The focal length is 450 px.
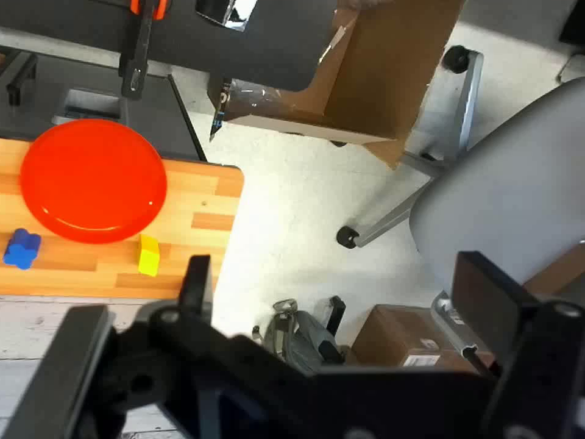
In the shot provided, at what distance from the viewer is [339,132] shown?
0.97 meters

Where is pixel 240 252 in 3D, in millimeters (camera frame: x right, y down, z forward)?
(-159, 99, 1348)

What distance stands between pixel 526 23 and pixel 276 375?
1.46 metres

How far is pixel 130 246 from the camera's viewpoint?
638mm

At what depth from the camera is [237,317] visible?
1484mm

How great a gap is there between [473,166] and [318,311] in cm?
85.9

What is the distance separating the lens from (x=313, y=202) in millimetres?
1335

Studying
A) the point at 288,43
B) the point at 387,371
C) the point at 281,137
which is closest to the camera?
the point at 387,371

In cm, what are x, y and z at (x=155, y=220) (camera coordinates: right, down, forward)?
(-19.6, 0.1, 62.7)

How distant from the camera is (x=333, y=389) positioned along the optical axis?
8.2 cm

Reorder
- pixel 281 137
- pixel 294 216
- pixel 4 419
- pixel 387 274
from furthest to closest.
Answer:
pixel 387 274 > pixel 294 216 > pixel 281 137 > pixel 4 419

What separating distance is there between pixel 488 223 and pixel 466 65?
526mm

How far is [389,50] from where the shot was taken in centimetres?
102.8

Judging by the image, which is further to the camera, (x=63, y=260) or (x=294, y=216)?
(x=294, y=216)

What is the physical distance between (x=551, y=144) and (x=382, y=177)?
0.54 meters

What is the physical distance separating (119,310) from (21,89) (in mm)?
379

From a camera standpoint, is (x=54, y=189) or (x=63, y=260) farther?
(x=63, y=260)

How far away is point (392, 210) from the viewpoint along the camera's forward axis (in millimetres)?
1339

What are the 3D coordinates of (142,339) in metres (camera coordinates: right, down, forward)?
(-0.037, 0.030, 0.109)

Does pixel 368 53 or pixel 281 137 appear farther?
pixel 281 137

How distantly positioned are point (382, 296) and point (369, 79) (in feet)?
2.75

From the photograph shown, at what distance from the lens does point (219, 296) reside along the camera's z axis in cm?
141.0

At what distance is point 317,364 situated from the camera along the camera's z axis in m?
1.34
